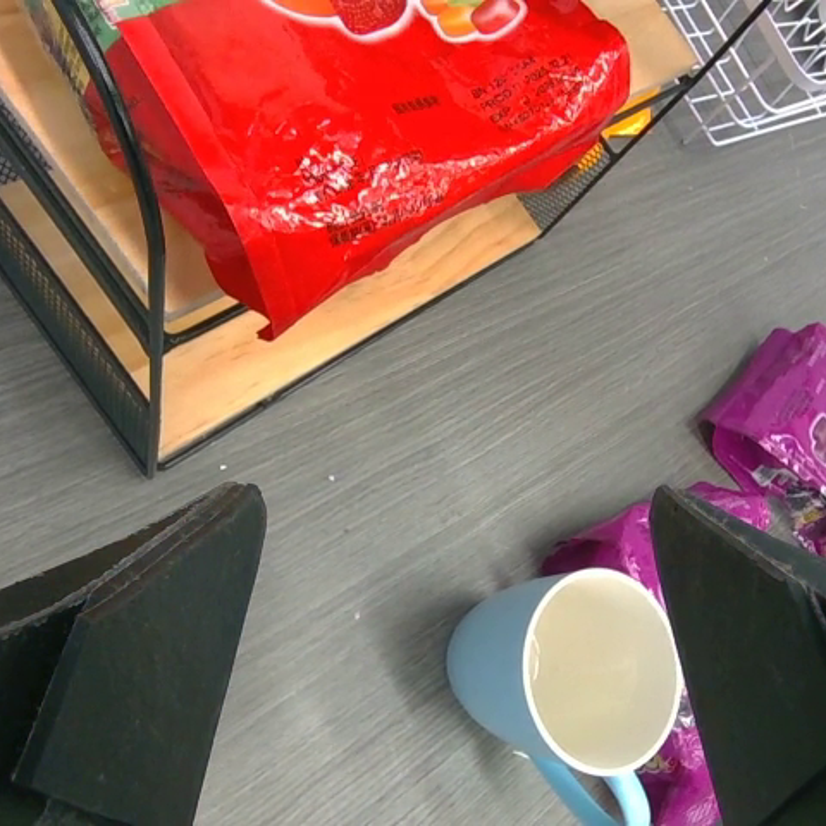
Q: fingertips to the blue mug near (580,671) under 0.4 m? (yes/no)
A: yes
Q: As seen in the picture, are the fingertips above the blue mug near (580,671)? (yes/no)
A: yes
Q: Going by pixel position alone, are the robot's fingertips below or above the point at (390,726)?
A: above
